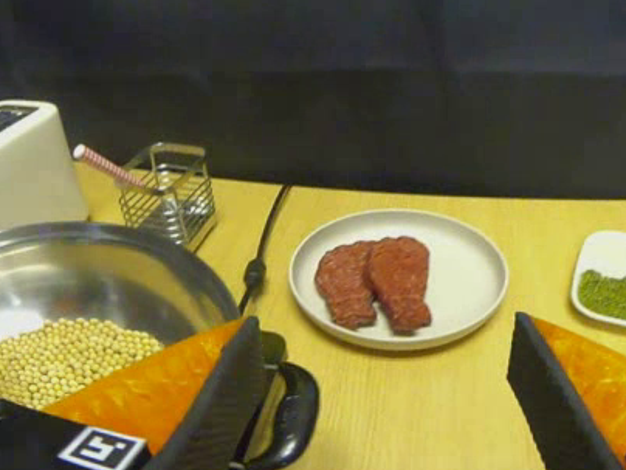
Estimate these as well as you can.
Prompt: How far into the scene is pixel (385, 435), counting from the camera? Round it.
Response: 14 in from the camera.

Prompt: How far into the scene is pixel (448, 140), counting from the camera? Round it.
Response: 24 in from the camera.

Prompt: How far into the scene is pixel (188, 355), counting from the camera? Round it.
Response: 5 in from the camera.

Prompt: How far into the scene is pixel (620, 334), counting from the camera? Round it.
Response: 15 in from the camera.

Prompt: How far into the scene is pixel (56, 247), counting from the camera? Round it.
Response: 13 in from the camera.

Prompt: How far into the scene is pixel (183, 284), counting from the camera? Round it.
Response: 12 in from the camera.

